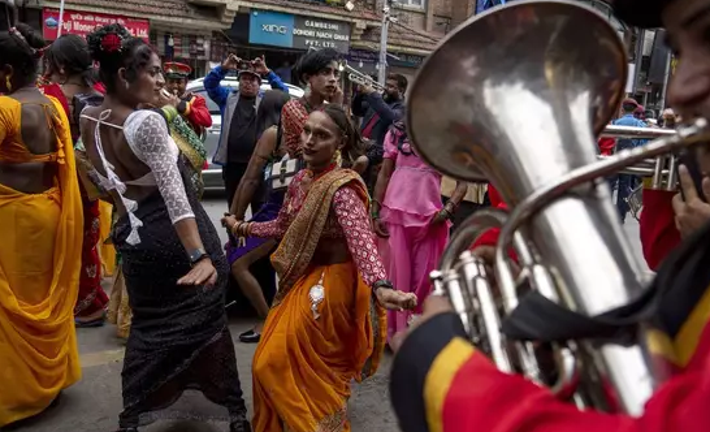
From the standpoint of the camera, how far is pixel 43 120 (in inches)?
113

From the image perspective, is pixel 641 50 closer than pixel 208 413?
No

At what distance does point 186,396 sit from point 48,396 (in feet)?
1.97

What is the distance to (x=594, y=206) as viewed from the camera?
2.63 feet

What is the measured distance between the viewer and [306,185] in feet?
9.32

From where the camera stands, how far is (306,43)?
15.9 meters

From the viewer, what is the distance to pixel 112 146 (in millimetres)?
2493

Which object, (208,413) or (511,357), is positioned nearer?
(511,357)

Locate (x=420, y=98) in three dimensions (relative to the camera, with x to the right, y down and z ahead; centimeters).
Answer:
(11, -19, 106)

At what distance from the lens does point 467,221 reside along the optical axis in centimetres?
110

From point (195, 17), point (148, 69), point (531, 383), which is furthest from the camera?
point (195, 17)

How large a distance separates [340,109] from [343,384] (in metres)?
1.21

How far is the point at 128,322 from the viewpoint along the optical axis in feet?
12.8

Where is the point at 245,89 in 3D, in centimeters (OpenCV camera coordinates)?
(-85, -98, 506)

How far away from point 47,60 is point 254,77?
4.74 feet

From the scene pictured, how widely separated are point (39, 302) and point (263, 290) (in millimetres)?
1604

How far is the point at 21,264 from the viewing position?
2.93 meters

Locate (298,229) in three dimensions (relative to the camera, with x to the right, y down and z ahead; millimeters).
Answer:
(-233, 57, 2687)

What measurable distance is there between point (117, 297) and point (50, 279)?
3.53 ft

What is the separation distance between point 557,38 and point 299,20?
612 inches

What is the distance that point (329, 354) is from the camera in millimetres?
2732

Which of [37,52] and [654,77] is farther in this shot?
[654,77]

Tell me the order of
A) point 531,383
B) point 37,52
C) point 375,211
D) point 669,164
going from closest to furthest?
point 531,383 < point 669,164 < point 37,52 < point 375,211
